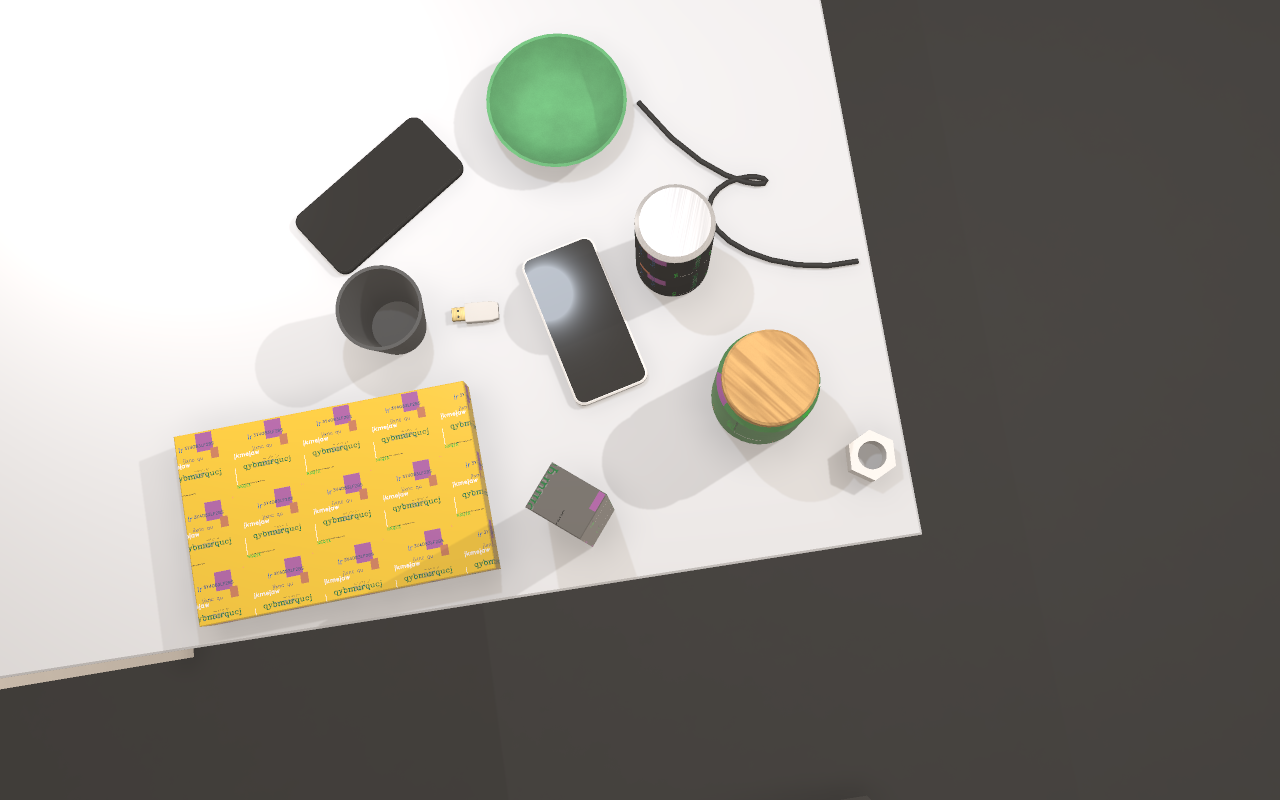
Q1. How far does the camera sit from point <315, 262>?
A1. The distance between the lens and point <315, 262> is 107 centimeters.

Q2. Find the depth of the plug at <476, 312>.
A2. The scene depth at the plug at <476, 312> is 105 centimeters.

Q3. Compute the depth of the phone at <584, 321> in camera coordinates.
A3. Along the camera's viewing axis, the phone at <584, 321> is 105 centimeters out.

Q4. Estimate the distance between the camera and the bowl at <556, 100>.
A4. In this image, the depth of the bowl at <556, 100> is roughly 109 centimeters.

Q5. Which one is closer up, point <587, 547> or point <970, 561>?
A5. In the comparison between point <587, 547> and point <970, 561>, the closer to the camera is point <587, 547>.

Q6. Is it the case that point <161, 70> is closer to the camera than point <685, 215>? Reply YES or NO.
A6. NO

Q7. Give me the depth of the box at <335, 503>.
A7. The box at <335, 503> sits 100 centimeters from the camera.

